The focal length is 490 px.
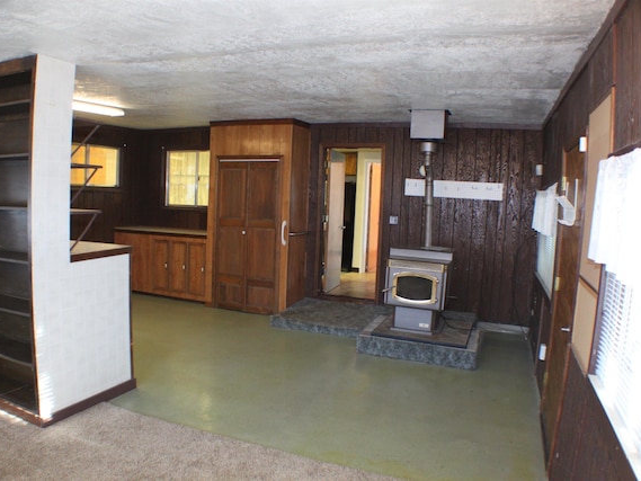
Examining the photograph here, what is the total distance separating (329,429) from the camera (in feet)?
10.2

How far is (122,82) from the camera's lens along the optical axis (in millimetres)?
3959

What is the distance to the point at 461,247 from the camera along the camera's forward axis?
18.7 ft

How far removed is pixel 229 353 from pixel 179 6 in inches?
123

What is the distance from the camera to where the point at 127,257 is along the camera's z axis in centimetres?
353

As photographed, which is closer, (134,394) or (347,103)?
(134,394)

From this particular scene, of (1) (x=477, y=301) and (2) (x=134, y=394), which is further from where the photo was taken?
(1) (x=477, y=301)

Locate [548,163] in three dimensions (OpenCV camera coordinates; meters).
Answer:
(2.11, -0.71, 4.52)

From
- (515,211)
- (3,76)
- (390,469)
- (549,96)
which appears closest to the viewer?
(390,469)

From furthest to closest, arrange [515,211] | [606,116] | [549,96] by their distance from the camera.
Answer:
[515,211] → [549,96] → [606,116]

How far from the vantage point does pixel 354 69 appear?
327 centimetres

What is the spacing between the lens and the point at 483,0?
80.5 inches

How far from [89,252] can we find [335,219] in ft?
13.2

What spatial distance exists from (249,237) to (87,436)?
325 centimetres

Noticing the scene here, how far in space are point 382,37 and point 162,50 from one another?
4.43 ft

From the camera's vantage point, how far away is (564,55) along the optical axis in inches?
108

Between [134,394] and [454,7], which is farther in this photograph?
[134,394]

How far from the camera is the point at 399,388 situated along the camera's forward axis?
3840 millimetres

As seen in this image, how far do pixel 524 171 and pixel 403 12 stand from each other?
12.3ft

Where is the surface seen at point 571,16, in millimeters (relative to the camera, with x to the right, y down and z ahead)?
(1104, -985, 2146)

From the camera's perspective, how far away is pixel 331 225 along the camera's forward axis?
6696 millimetres

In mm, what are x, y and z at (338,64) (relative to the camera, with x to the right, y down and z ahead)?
(117, -1142, 3172)

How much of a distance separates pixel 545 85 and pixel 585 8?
4.94 ft
